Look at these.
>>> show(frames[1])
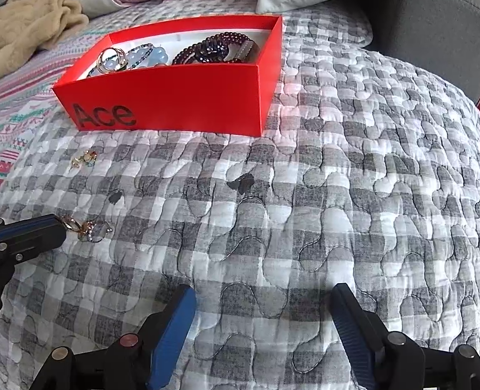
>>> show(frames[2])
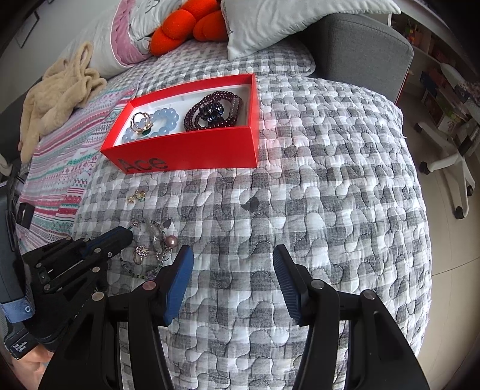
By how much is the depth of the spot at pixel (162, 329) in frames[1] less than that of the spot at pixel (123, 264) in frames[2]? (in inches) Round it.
3 in
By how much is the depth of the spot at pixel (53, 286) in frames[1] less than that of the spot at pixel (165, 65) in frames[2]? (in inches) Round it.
11 in
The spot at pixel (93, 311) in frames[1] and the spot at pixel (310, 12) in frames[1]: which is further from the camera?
the spot at pixel (310, 12) in frames[1]
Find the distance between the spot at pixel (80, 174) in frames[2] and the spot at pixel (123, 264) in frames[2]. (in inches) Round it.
11 in
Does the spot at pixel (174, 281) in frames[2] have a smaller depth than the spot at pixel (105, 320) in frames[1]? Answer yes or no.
yes
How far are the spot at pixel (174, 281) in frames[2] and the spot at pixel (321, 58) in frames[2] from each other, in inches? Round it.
17 in
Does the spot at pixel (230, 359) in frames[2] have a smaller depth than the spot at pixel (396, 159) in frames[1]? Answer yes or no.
yes
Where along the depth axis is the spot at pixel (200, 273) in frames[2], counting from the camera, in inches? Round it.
6 in
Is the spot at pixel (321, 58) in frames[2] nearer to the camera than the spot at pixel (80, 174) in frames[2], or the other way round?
the spot at pixel (321, 58) in frames[2]
